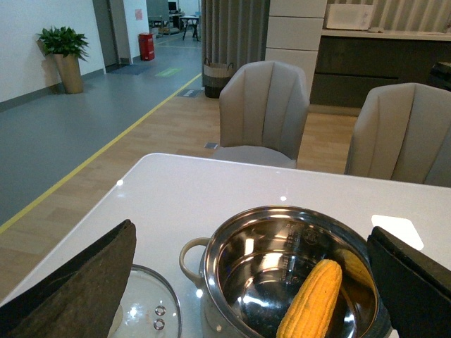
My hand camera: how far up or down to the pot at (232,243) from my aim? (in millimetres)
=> Down 230 mm
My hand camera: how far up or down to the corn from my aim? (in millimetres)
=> Down 229 mm
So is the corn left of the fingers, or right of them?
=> Right
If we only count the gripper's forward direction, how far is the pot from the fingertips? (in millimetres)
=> About 233 mm
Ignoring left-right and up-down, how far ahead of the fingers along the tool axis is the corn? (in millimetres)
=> About 137 mm
